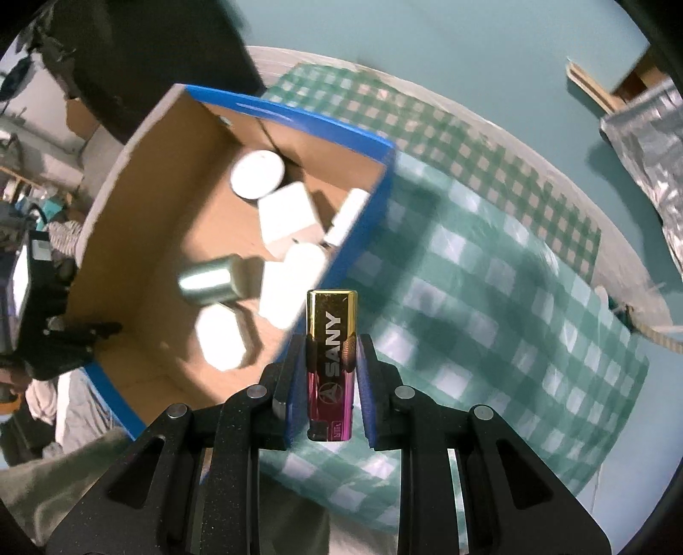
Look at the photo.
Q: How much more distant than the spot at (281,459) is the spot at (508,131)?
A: 11.0 in
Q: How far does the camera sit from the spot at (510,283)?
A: 9.1 in
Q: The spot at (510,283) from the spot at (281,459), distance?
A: 12.4 in
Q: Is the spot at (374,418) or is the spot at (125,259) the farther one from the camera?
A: The spot at (125,259)
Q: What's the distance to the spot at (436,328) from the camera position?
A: 9.4 in
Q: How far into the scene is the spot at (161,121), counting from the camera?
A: 7.4 in
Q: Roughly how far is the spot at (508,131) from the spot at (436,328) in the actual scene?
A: 25.6 in
